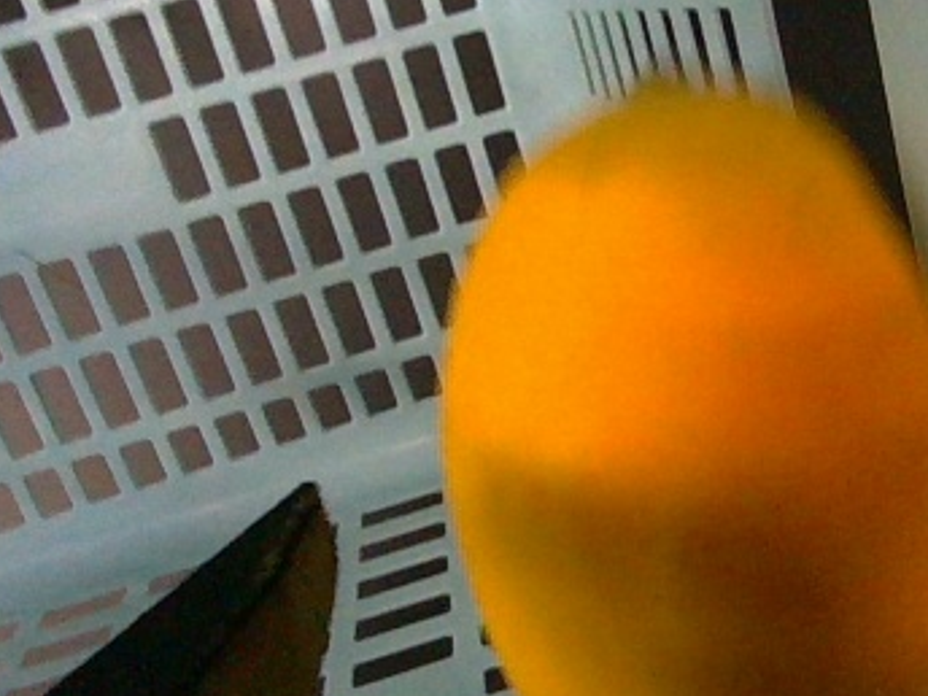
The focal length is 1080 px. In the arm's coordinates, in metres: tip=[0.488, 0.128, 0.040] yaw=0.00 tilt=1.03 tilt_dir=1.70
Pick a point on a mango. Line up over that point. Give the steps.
Mango: pixel (735, 527)
Spot straight below the gripper: (712, 539)
Gap right in the image: about 0.002 m
Gap up in the image: about 0.001 m
Image right, in the arm's axes = (cos(yaw), sin(yaw)) = (cos(0.00), sin(0.00)) = (1.000, 0.000)
Image up, in the arm's axes = (-sin(yaw), cos(yaw)) = (0.000, 1.000)
Move = gap right * image right + gap up * image up = 0.002 * (1.000, 0.000) + 0.001 * (0.000, 1.000) = (0.002, 0.001) m
New position = tip + move = (0.488, 0.128) + (0.002, 0.001) = (0.490, 0.129) m
Length of the move = sqrt(0.002^2 + 0.001^2) = 0.002 m
Lined up before the move (within 0.02 m)? 0.002 < 0.02, so yes
